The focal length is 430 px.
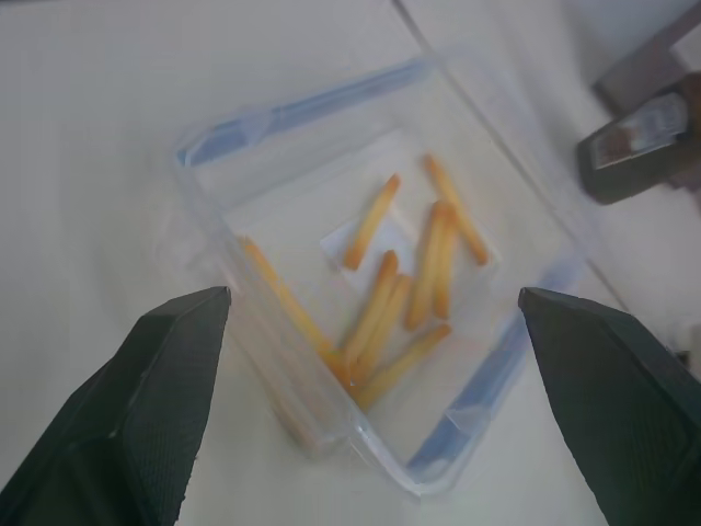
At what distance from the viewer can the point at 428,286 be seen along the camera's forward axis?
0.24m

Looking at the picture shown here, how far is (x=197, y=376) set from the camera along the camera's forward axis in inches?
3.19

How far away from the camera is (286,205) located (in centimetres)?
22.5

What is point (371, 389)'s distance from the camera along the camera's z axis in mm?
202

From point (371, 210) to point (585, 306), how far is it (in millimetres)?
176

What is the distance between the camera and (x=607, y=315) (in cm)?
7.6

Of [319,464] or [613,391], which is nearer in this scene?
[613,391]

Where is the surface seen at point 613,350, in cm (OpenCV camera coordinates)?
(4.3, 1.4, 6.9)

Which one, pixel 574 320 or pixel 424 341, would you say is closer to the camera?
pixel 574 320

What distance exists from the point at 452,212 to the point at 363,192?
60 mm

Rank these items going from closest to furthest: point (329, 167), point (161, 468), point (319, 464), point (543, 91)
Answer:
point (161, 468) < point (319, 464) < point (329, 167) < point (543, 91)

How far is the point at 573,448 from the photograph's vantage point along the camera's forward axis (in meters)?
0.08

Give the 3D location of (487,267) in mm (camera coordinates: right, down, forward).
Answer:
(87, 2, 273)

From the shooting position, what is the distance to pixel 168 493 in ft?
0.22

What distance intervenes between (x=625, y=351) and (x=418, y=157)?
0.762 ft

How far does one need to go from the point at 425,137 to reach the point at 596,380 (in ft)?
0.80

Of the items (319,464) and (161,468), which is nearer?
(161,468)

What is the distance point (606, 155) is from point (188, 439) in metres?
0.40

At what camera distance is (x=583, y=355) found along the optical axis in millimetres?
78

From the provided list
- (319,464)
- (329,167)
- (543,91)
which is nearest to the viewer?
(319,464)

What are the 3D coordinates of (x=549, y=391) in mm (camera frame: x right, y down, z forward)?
(42, 27, 91)

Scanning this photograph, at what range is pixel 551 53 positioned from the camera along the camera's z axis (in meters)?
0.45
